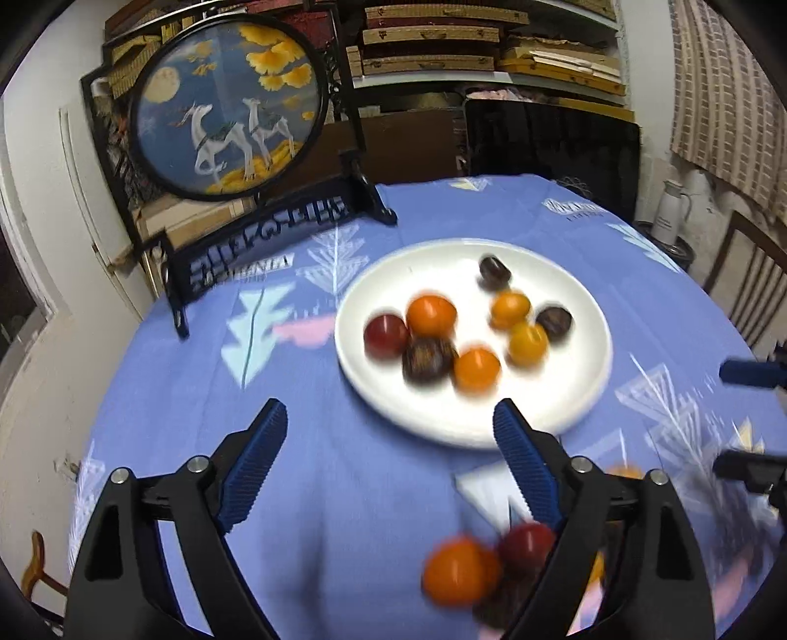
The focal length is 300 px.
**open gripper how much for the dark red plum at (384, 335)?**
3.7 cm

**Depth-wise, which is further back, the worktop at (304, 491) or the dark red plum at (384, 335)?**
the dark red plum

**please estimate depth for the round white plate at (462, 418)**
21.7 cm

